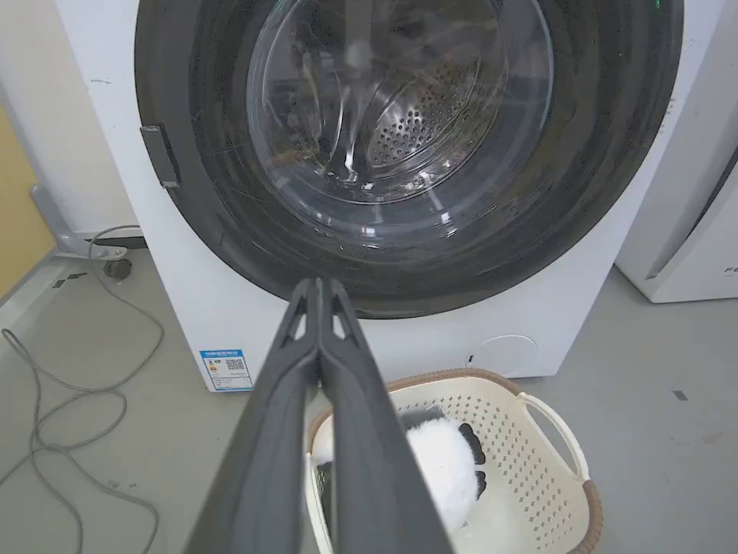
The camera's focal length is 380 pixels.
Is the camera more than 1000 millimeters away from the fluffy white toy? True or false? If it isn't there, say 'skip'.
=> False
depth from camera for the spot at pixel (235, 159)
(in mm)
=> ~383 millimeters
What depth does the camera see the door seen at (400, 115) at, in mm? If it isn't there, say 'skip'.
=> ~425 millimeters
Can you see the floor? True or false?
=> True
